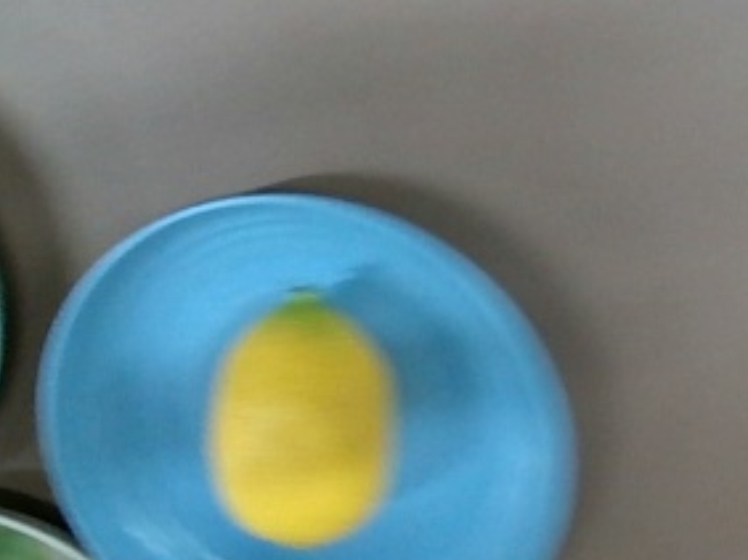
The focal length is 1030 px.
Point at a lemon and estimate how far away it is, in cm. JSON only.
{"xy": [303, 396], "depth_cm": 35.1}
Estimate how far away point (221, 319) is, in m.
0.394
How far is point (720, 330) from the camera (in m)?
0.375
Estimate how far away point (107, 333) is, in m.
0.393
